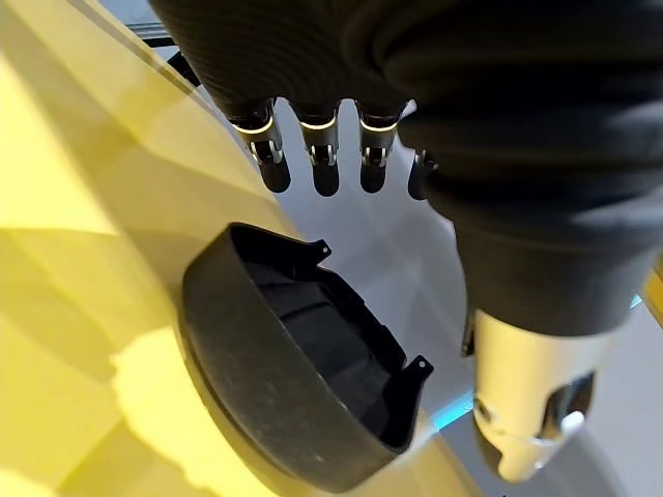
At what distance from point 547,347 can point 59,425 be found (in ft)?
0.363

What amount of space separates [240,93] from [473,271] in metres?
0.077

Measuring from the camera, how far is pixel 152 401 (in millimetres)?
104

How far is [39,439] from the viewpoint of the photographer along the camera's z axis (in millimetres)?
73

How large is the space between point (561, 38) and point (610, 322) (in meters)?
0.047

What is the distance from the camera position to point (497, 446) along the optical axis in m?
0.080

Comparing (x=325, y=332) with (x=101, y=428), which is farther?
(x=325, y=332)

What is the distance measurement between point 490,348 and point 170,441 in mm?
96

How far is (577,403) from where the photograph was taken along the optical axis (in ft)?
0.225

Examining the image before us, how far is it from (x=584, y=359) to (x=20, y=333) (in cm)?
13.2

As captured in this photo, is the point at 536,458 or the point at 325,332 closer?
the point at 536,458

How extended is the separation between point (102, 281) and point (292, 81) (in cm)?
10.0

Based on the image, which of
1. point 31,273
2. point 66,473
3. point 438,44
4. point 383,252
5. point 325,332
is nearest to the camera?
point 438,44

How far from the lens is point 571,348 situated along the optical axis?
61 mm

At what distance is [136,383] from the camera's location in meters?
0.103

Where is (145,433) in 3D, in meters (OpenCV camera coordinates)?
(-0.056, 0.048, 0.095)

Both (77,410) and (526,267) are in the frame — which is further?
(77,410)

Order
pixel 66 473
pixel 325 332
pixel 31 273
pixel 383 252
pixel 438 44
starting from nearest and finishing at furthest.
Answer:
pixel 438 44, pixel 66 473, pixel 31 273, pixel 325 332, pixel 383 252

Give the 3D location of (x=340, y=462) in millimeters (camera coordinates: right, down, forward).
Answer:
(1, 67, 111)

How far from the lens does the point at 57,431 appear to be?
7.7 cm

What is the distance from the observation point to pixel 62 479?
72mm

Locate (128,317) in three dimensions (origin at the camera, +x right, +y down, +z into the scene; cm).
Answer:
(-7.7, 1.8, 11.9)

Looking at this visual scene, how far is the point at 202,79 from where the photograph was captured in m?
0.089
